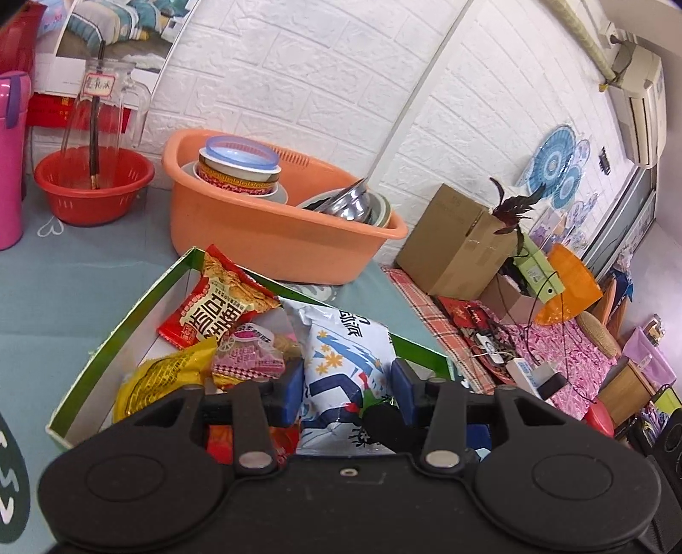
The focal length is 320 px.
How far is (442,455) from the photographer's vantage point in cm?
6.1

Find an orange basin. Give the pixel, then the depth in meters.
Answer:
[273,238], 0.325 meters

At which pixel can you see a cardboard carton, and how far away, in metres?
(456, 242), 0.692 metres

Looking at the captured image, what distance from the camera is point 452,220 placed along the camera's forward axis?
2.303ft

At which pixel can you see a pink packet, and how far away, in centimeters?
(247,353), 20.8 centimeters

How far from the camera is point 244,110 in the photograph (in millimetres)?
428

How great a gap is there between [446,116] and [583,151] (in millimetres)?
787

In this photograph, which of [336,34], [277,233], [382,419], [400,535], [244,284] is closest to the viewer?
[400,535]

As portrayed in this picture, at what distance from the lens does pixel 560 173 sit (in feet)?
3.032

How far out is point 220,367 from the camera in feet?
0.629

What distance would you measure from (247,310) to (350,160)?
0.438m

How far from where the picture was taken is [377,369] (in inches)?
5.68

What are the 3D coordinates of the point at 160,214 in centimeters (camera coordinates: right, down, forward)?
(-26.9, -11.1, 38.6)

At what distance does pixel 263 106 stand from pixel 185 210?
0.264 meters

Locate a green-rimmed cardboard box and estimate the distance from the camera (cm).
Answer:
(131, 317), 17.6 cm

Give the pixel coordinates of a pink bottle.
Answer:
[13,162]

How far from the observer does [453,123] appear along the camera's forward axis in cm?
61.4

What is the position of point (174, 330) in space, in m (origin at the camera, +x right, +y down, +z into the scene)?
(-0.147, 0.032, 0.237)

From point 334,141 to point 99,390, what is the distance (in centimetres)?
53.6

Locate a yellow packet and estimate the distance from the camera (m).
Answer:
(162, 379), 0.157 m

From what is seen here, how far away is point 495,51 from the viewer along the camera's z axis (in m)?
0.505

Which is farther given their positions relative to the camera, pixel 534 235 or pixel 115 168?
pixel 534 235

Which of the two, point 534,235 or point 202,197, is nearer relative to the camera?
point 202,197
